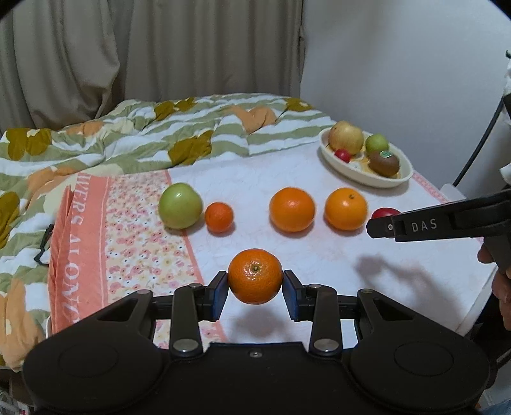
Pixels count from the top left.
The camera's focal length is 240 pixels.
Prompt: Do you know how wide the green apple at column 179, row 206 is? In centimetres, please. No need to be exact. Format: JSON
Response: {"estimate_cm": 5}

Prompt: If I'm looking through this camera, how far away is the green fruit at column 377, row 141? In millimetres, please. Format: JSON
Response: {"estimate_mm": 414}

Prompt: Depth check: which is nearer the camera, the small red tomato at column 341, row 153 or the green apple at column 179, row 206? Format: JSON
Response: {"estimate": "green apple"}

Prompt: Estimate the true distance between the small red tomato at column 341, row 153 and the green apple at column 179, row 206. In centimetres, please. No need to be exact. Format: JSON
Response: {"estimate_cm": 29}

